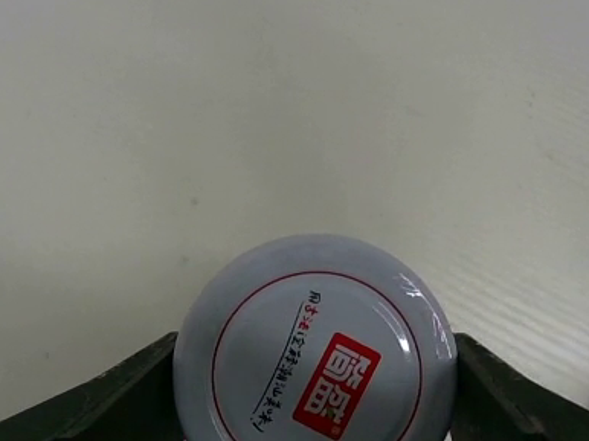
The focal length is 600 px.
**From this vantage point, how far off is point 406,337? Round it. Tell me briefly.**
Depth: 0.12m.

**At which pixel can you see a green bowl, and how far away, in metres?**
I can't see the green bowl here.

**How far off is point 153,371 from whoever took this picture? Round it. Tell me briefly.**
Approximately 0.12m.

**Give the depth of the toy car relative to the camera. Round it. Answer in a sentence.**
I don't see the toy car anywhere in the frame.

